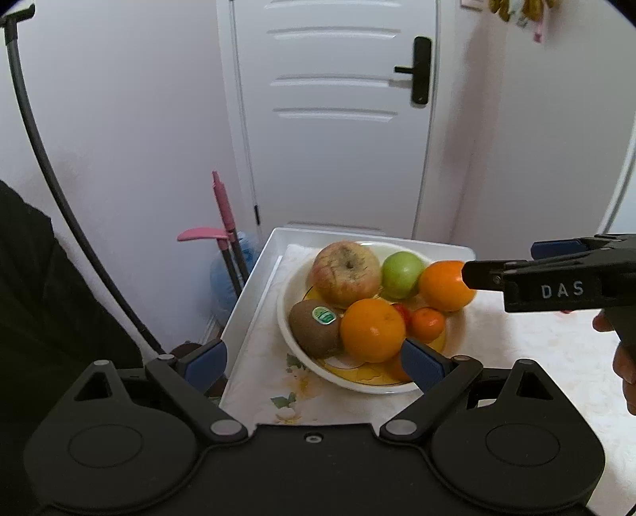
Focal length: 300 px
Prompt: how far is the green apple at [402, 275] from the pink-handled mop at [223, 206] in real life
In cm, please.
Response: The 3D distance between the pink-handled mop at [223, 206] and the green apple at [402, 275] comes to 32.6 centimetres.

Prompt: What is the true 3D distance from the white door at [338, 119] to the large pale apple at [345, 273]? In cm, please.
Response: As the crow flies, the white door at [338, 119] to the large pale apple at [345, 273] is 96.5 centimetres.

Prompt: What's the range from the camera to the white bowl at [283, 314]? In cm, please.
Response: Looking through the camera, the white bowl at [283, 314] is about 28.0 centimetres away.

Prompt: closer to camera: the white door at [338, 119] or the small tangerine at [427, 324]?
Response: The white door at [338, 119] and the small tangerine at [427, 324] differ in depth, and the closer of them is the small tangerine.

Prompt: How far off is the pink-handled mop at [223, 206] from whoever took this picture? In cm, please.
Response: From the lens, the pink-handled mop at [223, 206] is about 47.9 centimetres away.

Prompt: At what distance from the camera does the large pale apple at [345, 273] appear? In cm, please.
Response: The estimated depth of the large pale apple at [345, 273] from the camera is 28.1 centimetres.

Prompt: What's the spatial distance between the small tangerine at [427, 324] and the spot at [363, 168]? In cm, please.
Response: Measured in 3D, the distance from the small tangerine at [427, 324] to the spot at [363, 168] is 101.8 centimetres.

